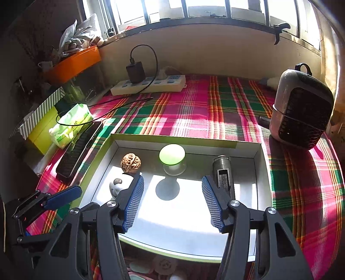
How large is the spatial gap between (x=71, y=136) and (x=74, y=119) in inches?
1.83

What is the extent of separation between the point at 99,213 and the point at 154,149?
0.16m

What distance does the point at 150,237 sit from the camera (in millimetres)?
131

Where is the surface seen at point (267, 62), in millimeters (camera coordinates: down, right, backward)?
(-281, 327, -301)

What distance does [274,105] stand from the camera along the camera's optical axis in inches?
6.54

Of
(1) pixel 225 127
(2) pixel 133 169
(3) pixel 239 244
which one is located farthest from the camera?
(1) pixel 225 127

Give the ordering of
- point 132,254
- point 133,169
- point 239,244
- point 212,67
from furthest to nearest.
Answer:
point 212,67 → point 133,169 → point 132,254 → point 239,244

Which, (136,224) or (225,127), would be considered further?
(225,127)

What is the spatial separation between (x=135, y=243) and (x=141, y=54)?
21.37 inches

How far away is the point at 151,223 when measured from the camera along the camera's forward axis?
0.14 metres

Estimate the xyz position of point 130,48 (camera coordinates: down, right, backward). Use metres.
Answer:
(-0.373, -0.158, -0.394)

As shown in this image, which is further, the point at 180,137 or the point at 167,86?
the point at 167,86

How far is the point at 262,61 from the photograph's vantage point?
0.30 metres

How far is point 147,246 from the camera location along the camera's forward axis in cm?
11.7

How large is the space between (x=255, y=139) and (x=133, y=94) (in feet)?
1.20

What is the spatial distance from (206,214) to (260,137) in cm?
16.9

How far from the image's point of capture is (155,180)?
18.4cm

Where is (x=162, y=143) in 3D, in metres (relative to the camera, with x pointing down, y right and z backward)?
(-0.001, -0.014, -0.203)

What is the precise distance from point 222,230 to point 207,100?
0.969 feet

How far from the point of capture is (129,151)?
227 mm

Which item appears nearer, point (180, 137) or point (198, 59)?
point (180, 137)

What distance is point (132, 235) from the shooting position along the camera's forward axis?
13.3 centimetres

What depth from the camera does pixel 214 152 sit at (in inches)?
7.35
